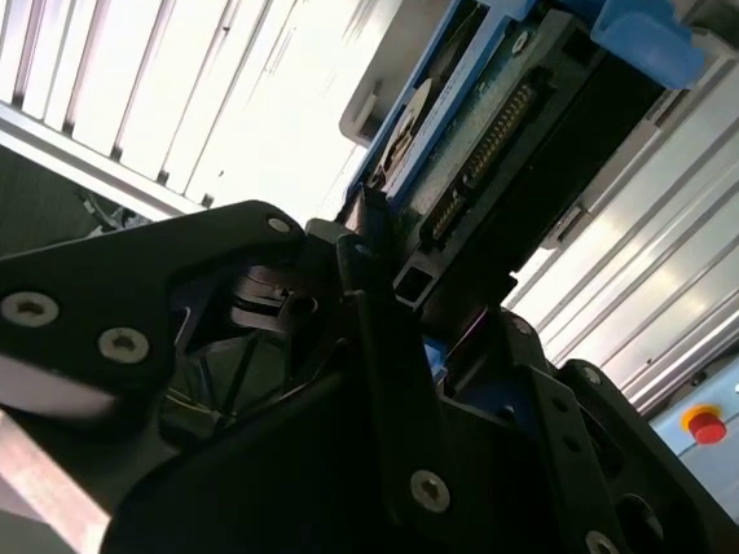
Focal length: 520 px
Q: How far away from the viewer does the surface at x=548, y=8 sit?
A: about 11.5 cm
Q: Which lies at a shorter distance from the camera: the surface at x=484, y=322 or the surface at x=341, y=36?
A: the surface at x=484, y=322
Q: Could you estimate how far the surface at x=84, y=170 is from the camera?
A: about 42.8 cm
